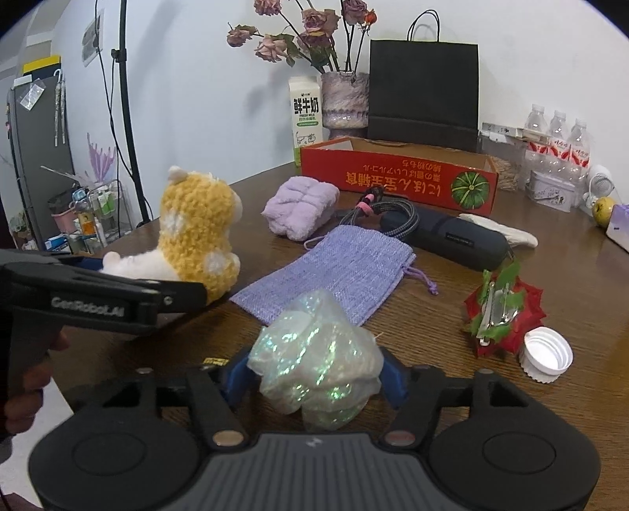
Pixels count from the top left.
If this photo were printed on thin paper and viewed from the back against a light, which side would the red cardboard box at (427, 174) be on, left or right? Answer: Left.
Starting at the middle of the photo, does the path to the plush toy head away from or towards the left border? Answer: Towards.
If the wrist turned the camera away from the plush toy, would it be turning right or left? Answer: Right.
